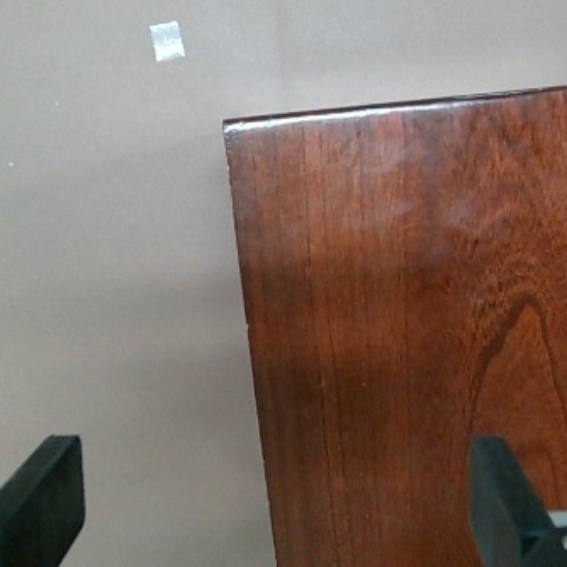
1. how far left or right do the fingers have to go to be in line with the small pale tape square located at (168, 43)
11.5 centimetres left
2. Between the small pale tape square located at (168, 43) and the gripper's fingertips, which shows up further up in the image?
the small pale tape square located at (168, 43)
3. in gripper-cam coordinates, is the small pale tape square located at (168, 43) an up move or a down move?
up
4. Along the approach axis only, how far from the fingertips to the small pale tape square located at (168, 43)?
~39.6 centimetres
